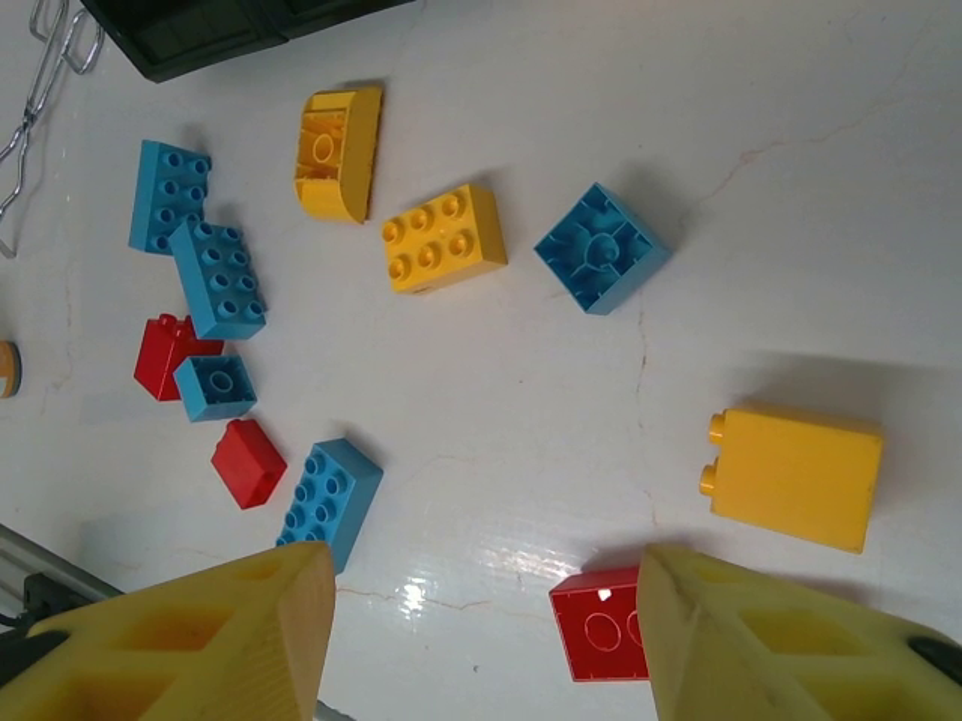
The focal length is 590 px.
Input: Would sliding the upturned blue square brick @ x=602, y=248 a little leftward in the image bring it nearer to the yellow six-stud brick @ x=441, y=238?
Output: yes
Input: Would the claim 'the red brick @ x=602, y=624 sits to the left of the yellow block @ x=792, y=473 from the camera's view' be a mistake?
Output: no
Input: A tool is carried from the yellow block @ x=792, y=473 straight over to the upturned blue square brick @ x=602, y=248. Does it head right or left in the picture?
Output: left
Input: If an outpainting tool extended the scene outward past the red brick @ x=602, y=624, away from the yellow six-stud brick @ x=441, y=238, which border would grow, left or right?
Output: right
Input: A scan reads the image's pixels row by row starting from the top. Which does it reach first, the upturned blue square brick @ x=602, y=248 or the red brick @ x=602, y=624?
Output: the upturned blue square brick
